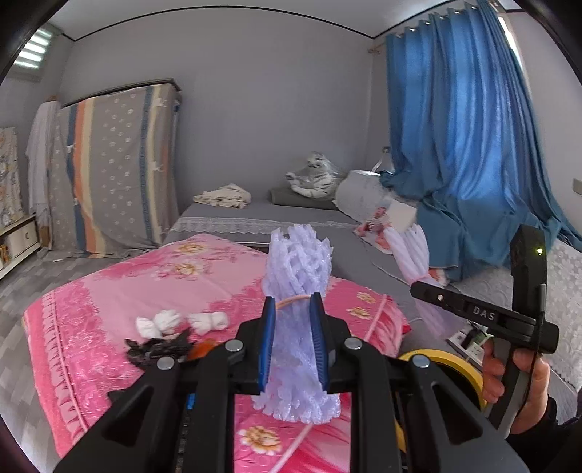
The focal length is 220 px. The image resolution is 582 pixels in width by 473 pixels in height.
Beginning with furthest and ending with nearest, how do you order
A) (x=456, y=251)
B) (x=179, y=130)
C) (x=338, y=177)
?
(x=338, y=177)
(x=179, y=130)
(x=456, y=251)

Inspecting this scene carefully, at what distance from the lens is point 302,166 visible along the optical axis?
2430 millimetres

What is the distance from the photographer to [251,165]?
2292 mm

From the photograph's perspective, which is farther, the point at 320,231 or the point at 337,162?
the point at 337,162

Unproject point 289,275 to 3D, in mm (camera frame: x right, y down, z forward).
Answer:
(-1, 16, 129)

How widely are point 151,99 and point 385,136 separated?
246.6 centimetres

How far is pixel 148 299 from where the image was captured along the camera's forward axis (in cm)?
42.7

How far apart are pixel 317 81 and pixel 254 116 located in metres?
0.886

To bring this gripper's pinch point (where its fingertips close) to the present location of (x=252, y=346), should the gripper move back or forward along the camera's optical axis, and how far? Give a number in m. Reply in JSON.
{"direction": "back", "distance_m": 0.053}

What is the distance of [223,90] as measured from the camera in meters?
1.896

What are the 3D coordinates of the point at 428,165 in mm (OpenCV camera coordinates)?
(944, -567, 1262)

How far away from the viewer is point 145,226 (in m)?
1.754

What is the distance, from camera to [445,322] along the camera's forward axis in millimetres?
183

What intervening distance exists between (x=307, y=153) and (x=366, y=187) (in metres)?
0.826

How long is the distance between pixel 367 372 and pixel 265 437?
0.788ft

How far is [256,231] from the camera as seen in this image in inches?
62.45

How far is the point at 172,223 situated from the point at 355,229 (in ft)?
5.388

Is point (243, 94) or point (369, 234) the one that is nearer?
point (369, 234)

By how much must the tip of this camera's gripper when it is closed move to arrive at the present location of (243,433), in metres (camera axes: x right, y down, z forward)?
(-0.059, 0.193, 0.067)

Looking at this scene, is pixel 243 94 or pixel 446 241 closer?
pixel 446 241

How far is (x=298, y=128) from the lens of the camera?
7.427 feet

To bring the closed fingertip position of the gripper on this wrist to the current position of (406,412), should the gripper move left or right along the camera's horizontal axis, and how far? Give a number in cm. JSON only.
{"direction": "right", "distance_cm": 3.9}

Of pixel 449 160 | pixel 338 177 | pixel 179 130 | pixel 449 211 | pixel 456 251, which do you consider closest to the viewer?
pixel 456 251

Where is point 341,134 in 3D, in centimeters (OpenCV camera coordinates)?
(59.8, -135.2, 240.2)

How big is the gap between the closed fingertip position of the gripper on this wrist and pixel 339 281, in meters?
0.494

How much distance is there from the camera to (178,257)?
2.102ft

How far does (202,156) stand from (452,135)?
7.588 ft
